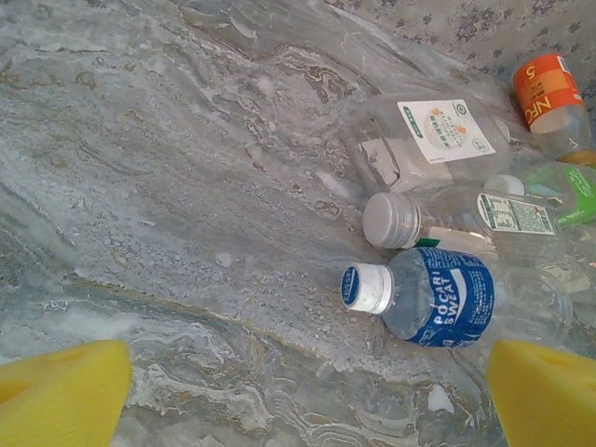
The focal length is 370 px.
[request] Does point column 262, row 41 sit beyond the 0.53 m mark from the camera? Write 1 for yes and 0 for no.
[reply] 0
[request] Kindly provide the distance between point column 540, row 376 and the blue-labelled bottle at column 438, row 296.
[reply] ~0.148 m
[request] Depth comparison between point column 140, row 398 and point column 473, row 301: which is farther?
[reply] point column 473, row 301
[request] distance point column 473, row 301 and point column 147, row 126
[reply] ~0.252 m
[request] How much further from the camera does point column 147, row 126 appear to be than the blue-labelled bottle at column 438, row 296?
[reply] ~0.048 m
